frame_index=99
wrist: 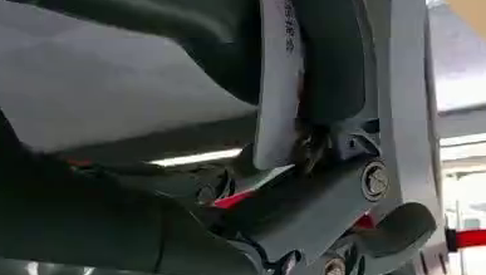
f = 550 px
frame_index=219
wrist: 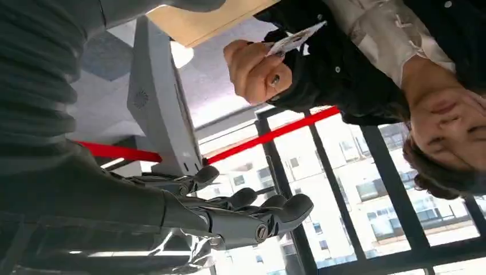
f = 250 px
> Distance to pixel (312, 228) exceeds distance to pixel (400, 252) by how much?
1.5 feet
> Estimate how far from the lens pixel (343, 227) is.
10.3 feet
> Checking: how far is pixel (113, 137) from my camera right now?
10.0 feet
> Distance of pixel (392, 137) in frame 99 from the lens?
4.0 feet
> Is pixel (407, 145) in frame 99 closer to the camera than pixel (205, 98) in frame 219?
Yes
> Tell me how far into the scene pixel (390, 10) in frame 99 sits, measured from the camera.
4.3 feet
